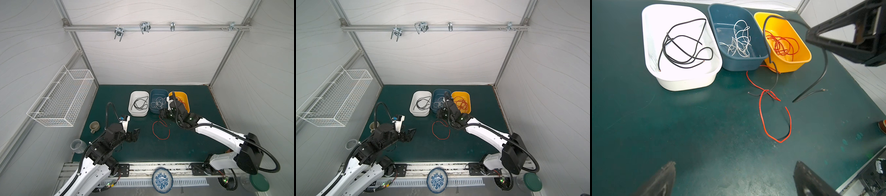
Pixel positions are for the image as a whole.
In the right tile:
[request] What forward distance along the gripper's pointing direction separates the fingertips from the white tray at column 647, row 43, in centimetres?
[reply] 23.4 centimetres more.
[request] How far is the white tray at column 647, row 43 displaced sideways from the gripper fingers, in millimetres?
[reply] 187 millimetres to the left.
